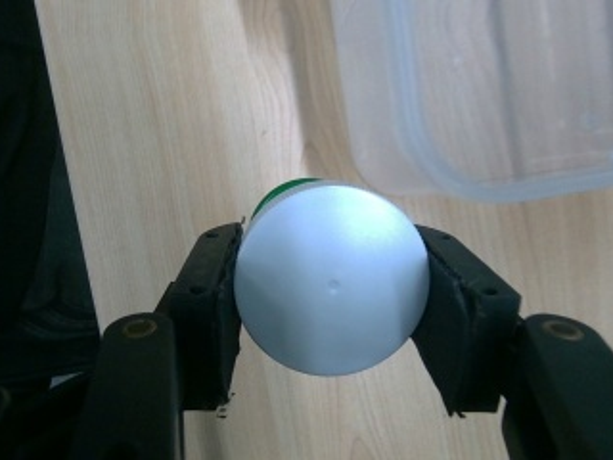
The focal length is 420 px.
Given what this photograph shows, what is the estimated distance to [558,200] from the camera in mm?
259

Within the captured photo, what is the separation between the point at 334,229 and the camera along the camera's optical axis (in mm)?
84

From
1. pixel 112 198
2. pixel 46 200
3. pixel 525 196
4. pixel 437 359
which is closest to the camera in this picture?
pixel 437 359

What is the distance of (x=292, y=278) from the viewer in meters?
0.084

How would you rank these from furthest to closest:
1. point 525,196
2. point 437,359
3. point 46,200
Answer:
point 46,200, point 525,196, point 437,359

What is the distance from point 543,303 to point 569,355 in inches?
8.89

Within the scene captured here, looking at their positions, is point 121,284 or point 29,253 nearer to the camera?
point 121,284

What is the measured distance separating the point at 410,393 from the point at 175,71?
0.231 metres

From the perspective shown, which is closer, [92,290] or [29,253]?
[92,290]

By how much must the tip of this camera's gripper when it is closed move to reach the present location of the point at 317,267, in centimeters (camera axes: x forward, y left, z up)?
(-2.9, 0.1, -0.1)

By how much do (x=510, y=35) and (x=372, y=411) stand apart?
237mm

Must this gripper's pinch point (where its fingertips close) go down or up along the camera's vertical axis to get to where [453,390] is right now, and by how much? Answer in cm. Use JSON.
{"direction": "down", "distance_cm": 2.3}

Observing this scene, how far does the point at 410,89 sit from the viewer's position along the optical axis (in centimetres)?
24.4

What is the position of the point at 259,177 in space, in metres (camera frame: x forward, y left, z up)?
(0.235, 0.027, 0.030)

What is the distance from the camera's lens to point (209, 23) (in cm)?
22.9

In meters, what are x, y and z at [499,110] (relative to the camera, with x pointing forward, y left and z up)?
(0.252, -0.114, 0.071)

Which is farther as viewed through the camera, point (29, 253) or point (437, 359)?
point (29, 253)

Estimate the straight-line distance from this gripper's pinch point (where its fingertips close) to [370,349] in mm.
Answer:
33

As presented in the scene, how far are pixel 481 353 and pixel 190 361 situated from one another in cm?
5.1

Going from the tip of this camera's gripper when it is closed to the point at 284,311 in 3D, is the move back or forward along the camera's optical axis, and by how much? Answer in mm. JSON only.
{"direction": "back", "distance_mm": 28}

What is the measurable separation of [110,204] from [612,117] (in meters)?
0.302

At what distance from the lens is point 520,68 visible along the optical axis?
0.252m

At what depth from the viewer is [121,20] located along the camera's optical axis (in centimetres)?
22.3

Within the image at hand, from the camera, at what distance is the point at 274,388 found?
0.241 meters

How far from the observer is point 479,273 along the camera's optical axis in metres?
0.080

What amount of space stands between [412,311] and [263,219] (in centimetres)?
3.6

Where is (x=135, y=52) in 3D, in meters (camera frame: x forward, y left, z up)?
(0.225, 0.095, 0.098)
